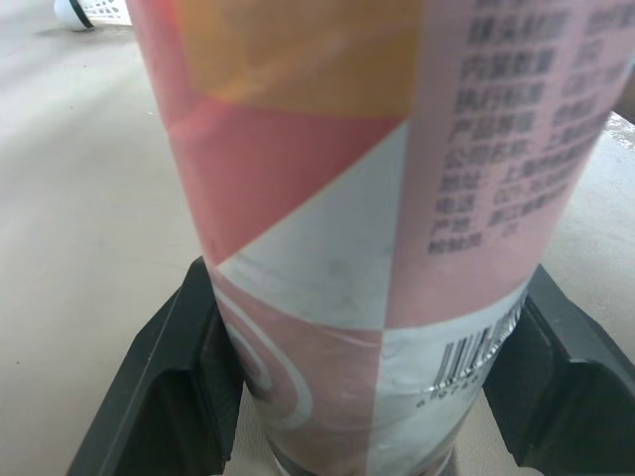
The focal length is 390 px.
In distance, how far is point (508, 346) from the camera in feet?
0.22

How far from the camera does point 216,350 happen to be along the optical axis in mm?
62

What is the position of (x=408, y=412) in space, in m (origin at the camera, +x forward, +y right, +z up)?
(0.058, 0.013, -0.026)

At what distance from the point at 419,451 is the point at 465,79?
0.06 metres

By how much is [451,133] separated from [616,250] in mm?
112

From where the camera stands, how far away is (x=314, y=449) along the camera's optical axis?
6.4 cm

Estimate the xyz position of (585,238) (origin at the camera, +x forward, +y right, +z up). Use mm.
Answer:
(125, 87, -1)

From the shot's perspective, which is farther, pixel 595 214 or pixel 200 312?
pixel 595 214

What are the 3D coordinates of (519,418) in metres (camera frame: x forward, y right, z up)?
(0.064, 0.033, -0.030)

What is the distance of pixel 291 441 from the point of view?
2.62 inches

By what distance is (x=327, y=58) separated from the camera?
39 mm

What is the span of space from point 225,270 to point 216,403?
0.078 ft

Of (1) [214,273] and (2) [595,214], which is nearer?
(1) [214,273]

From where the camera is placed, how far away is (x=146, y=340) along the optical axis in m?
0.06

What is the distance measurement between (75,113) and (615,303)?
24.2 centimetres

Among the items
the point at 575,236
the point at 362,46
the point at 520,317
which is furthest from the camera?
the point at 575,236

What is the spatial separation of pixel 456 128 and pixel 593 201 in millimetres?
131

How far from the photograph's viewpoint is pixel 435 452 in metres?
0.07

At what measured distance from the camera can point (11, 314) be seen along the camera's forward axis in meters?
0.10

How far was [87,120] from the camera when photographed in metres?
0.19

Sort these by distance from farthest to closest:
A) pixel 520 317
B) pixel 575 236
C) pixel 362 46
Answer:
pixel 575 236 > pixel 520 317 > pixel 362 46

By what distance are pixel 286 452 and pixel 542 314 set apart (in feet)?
0.16

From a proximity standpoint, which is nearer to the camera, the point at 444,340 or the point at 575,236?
the point at 444,340
